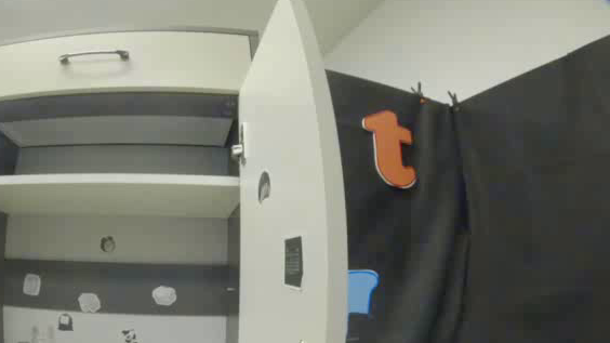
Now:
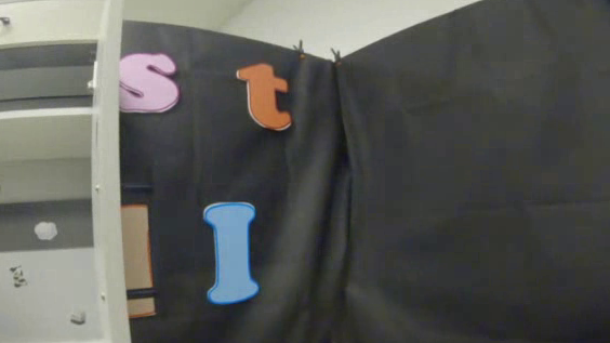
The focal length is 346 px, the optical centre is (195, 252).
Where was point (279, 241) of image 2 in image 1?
[398, 309]
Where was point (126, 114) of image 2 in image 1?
hidden
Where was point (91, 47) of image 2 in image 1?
[228, 97]
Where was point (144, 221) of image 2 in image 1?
hidden
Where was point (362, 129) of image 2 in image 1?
[482, 187]
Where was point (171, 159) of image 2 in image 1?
hidden
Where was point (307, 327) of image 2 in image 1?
out of view
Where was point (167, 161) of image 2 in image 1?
hidden
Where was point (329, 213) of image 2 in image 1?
[446, 278]
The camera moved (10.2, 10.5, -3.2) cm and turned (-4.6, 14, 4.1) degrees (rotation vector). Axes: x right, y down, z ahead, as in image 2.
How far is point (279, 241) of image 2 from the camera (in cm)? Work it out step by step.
Match in image 1: (398, 309)
Lens distortion: too large to triangulate
Depth by eye ≈ 96.3 cm
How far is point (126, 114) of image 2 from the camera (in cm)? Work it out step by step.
Match in image 1: hidden, so can't triangulate
Depth by eye ≈ 82.0 cm
